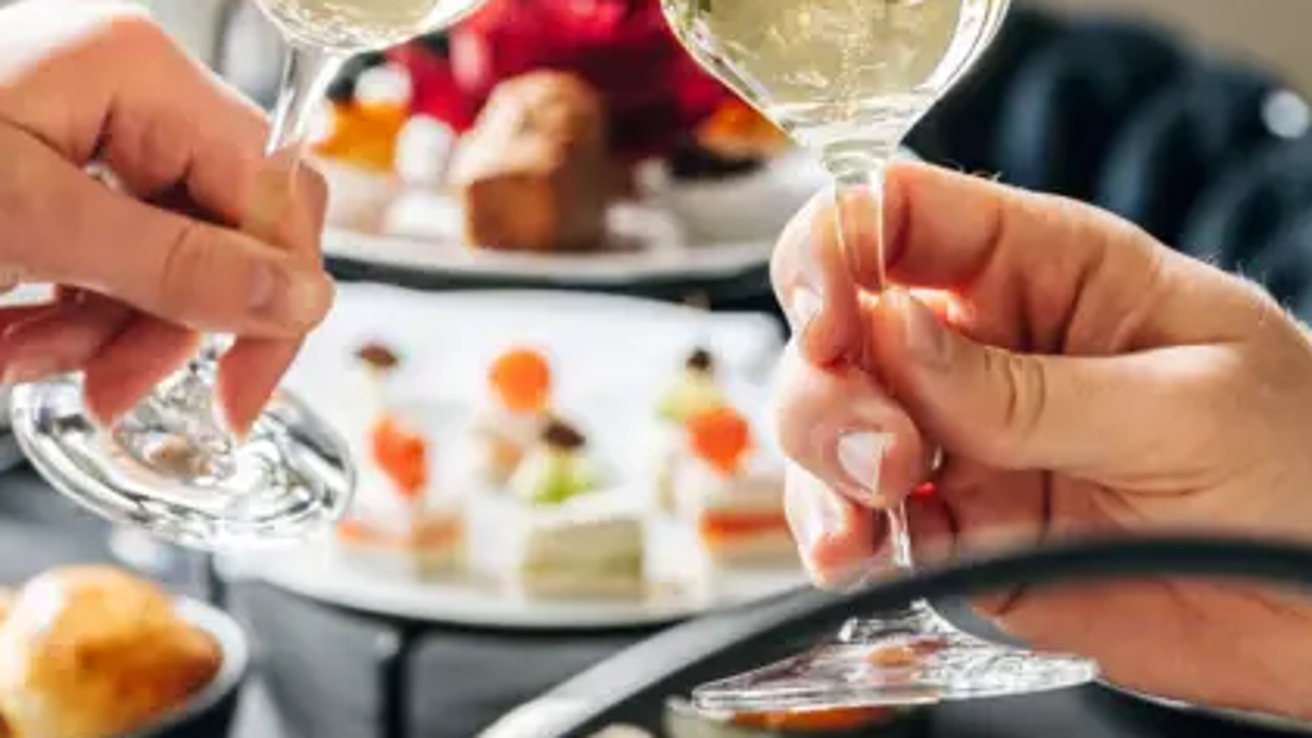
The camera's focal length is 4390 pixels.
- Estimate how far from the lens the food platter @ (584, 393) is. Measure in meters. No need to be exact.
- around 1.20 meters
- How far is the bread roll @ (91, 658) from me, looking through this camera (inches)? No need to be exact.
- around 38 inches
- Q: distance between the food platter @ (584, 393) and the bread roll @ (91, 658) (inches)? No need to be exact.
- around 11 inches
